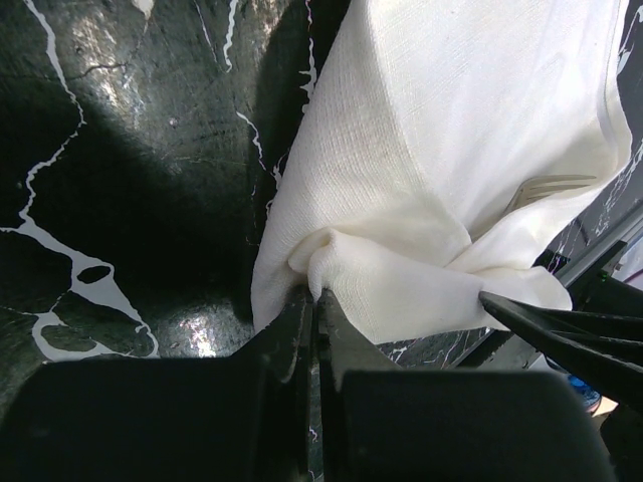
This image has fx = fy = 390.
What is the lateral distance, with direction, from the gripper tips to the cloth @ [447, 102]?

5.1 centimeters to the right

